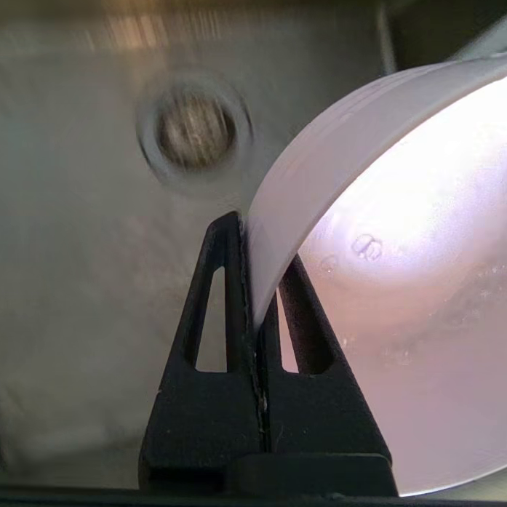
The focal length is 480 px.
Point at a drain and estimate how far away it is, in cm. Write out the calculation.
Pixel: (192, 126)
Edges: (172, 76), (214, 182)
Size in the image = sqrt((214 - 172)**2 + (182 - 76)**2) = 114 px
Actual size ~ 11.2 cm
Distance = focal length * actual size / size in the image = 480 * 11.2 / 114 = 47.2 cm
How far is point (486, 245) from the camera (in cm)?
17.2
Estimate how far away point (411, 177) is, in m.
0.160
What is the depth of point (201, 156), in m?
0.480
